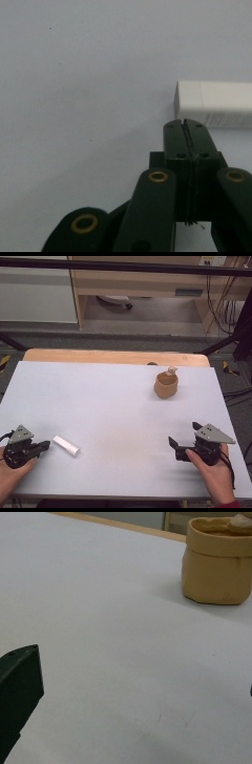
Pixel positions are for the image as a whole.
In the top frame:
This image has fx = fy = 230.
Measured point to point, the surface at <188, 155> and the surface at <3, 179> are 9cm apart.
Of the surface at <51, 210> and the surface at <168, 103>, the one with the larger depth is the surface at <168, 103>.
The estimated depth of the surface at <108, 136> from the camera is 13cm.
The depth at the surface at <188, 155> is 8cm.
In this image, the depth of the surface at <104, 167> is roughly 12cm.
From the viewpoint of this photo, the surface at <3, 179> is 12cm away.
